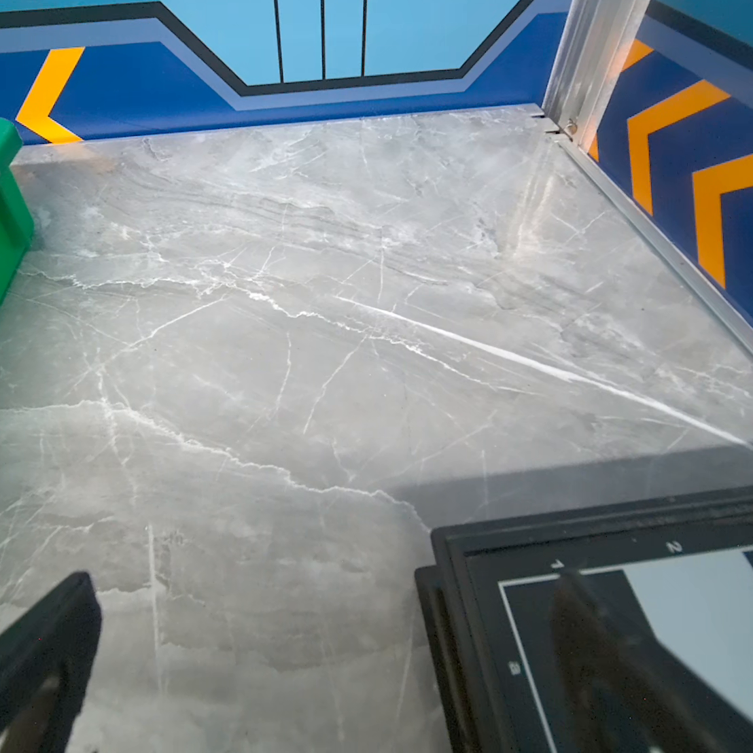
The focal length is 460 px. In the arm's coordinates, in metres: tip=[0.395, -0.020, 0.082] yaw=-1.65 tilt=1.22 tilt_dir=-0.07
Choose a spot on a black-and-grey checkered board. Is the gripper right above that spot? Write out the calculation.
Black-and-grey checkered board: at (743, 608)
Where the gripper would land: (330, 668)
Gap right in the image: about 0.111 m
Gap up in the image: about 0.007 m
Image right, in the arm's axes = (cos(yaw), sin(yaw)) = (cos(-1.65), sin(-1.65)) = (-0.079, -0.997)
Image up, in the arm's axes = (-sin(yaw), cos(yaw)) = (0.997, -0.079)
Move = gap right * image right + gap up * image up = 0.111 * (-0.079, -0.997) + 0.007 * (0.997, -0.079) = (-0.002, -0.111) m
New position = tip + move = (0.395, -0.020) + (-0.002, -0.111) = (0.393, -0.131) m
Length of the move = sqrt((-0.002)^2 + (-0.111)^2) = 0.111 m
Lined up (within 0.02 m)? 0.111 >= 0.02, so no
